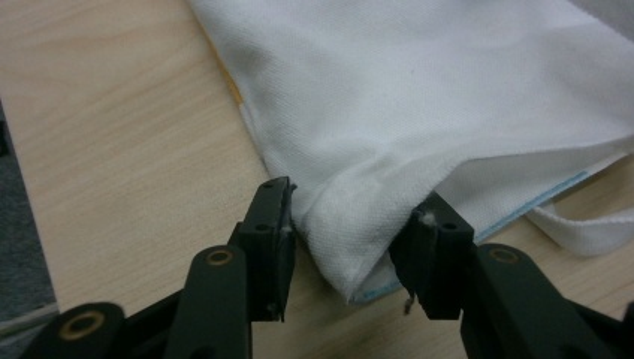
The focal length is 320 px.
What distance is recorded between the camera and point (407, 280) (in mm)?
82

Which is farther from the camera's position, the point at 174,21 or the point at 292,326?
the point at 174,21

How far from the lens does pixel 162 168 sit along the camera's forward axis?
11.9cm

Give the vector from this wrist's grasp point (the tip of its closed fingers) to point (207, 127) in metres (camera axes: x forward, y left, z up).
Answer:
(0.011, 0.052, 0.026)

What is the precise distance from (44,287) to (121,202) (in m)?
0.893

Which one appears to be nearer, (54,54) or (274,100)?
(274,100)

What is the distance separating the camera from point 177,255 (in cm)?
11.1

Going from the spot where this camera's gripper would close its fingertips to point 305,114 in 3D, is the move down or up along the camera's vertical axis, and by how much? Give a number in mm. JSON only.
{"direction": "up", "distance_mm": 27}

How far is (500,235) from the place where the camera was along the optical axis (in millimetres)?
97

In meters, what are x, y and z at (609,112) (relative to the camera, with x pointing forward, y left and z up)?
(0.123, -0.113, 0.025)

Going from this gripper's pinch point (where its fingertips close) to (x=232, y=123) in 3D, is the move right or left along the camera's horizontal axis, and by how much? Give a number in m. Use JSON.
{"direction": "left", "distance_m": 0.042}

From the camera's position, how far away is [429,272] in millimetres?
72

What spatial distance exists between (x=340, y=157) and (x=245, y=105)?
4.6cm

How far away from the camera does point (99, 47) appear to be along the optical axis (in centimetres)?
13.2

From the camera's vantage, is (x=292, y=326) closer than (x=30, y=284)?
Yes

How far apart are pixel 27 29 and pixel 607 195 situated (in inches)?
9.36

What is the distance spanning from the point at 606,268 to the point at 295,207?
10.9 centimetres

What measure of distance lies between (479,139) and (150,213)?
0.113 meters

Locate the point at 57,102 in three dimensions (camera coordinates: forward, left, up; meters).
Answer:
(0.127, 0.102, 0.030)

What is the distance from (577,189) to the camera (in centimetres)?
11.8

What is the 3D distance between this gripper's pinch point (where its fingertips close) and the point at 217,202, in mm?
46

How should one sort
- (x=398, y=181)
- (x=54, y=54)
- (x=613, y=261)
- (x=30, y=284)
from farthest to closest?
1. (x=30, y=284)
2. (x=54, y=54)
3. (x=613, y=261)
4. (x=398, y=181)

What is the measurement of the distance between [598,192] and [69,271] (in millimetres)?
190

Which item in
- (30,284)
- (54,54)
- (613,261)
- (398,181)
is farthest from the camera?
(30,284)

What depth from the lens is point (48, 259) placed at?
0.363 feet

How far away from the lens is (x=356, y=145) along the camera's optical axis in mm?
98

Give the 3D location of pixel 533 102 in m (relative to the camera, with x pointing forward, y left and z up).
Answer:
(0.127, -0.086, 0.030)
